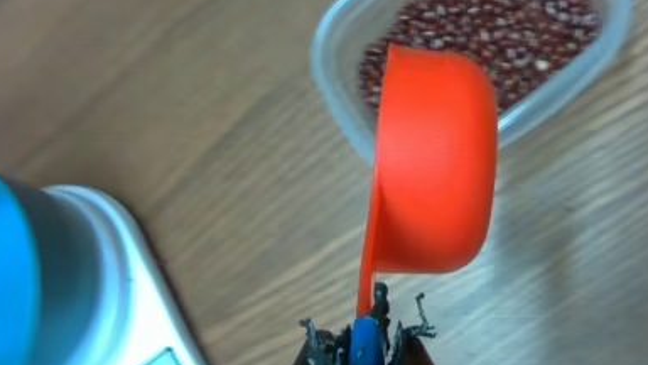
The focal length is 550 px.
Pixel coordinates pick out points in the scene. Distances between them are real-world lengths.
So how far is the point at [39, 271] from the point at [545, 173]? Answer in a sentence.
The distance separating the point at [39, 271] and the point at [545, 173] is roughly 0.294 meters.

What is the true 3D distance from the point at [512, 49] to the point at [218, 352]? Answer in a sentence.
A straight line from the point at [512, 49] to the point at [218, 352] would be 0.273 meters long.

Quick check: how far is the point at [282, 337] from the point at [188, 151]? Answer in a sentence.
The segment joining the point at [282, 337] and the point at [188, 151] has a length of 0.153 meters.

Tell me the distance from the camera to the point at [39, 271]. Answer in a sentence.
The distance between the camera and the point at [39, 271] comes out to 0.322 meters.

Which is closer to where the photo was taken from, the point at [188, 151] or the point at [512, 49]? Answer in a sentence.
In this photo, of the point at [188, 151] and the point at [512, 49], the one closer to the camera is the point at [512, 49].

